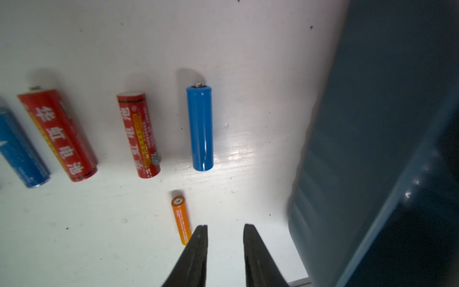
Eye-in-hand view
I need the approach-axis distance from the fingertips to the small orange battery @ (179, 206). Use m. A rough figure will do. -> ~0.02 m
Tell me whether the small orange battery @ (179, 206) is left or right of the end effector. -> left
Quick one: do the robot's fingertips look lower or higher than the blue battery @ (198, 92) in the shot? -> lower
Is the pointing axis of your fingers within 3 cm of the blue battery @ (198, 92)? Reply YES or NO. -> NO
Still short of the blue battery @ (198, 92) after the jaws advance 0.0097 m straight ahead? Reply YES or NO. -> YES
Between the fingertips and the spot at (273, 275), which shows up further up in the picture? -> the fingertips
